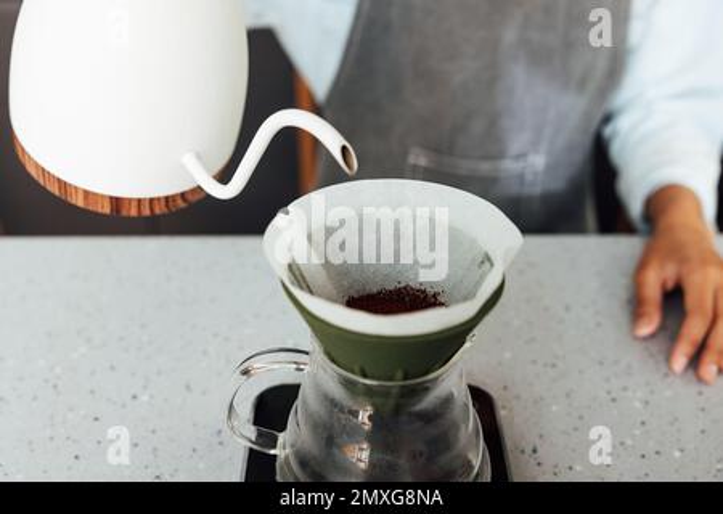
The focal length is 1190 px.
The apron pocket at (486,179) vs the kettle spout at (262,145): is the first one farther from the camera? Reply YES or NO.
YES
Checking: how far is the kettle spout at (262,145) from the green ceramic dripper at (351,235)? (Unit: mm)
Just about 67 mm.
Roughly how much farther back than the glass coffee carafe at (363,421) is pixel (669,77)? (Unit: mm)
Pixel (669,77) is farther by 495 mm.
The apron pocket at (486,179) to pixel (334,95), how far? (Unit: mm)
approx 168 mm
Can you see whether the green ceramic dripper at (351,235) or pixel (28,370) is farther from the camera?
The farther one is pixel (28,370).
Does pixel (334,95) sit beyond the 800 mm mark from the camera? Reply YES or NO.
YES
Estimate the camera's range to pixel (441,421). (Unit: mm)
Estimated at 618 mm.
